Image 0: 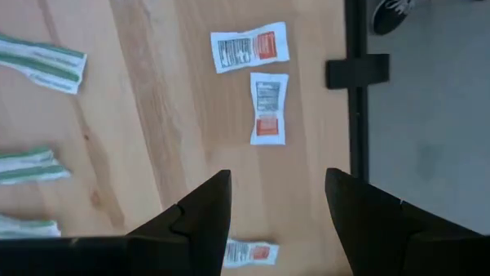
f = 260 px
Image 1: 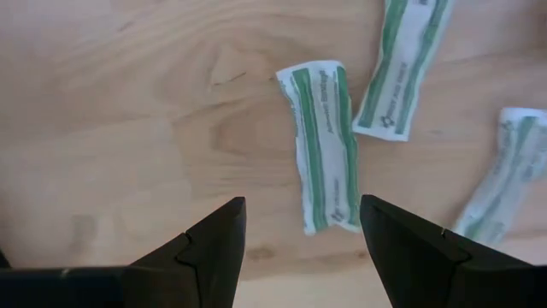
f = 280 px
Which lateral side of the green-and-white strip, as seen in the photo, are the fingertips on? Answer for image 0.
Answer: right
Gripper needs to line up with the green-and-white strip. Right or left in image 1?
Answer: right
